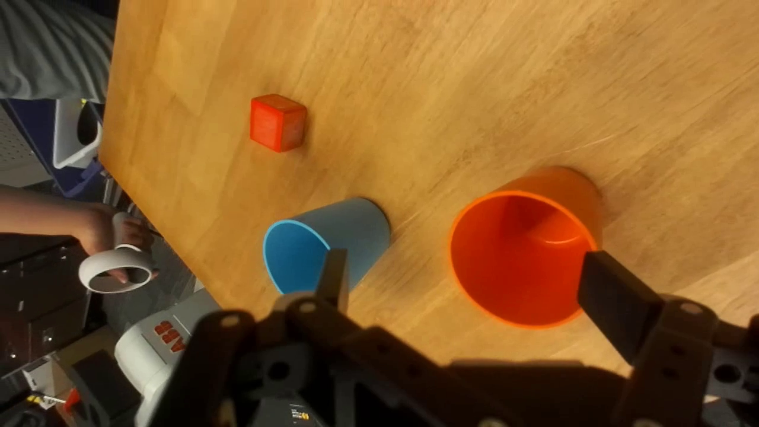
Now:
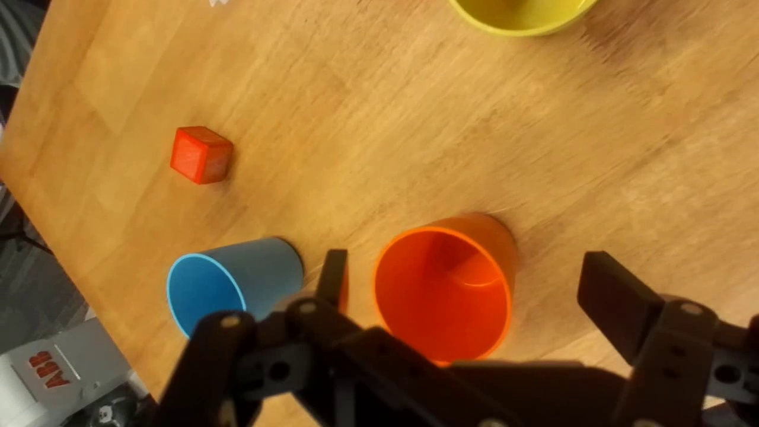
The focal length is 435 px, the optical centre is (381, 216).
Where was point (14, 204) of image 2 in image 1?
[122, 193]
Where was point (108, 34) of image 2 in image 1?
[176, 16]
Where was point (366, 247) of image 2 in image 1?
[452, 197]
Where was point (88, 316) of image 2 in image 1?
[196, 288]
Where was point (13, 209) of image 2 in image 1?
[122, 198]
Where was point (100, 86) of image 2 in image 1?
[176, 69]
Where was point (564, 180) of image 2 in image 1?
[684, 94]
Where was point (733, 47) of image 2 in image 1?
out of view
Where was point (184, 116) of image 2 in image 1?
[256, 86]
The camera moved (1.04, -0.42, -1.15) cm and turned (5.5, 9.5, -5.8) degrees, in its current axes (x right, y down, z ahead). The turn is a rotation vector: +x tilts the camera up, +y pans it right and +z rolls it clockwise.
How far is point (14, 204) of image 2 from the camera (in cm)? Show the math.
In image 1: (122, 193)
Lens distortion: small
Without the rotation = (122, 193) rotated by (-5.5, -9.5, 5.8) degrees = (16, 201)
Parallax in y = 201 - 204 = -3 px, too small to triangulate
Depth by eye: about 181.7 cm
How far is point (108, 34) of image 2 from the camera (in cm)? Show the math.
In image 1: (176, 16)
Lens distortion: small
Without the rotation = (176, 16) rotated by (-5.5, -9.5, 5.8) degrees = (112, 25)
Parallax in y = 25 - 34 = -9 px, too small to triangulate
Depth by eye: about 40.7 cm
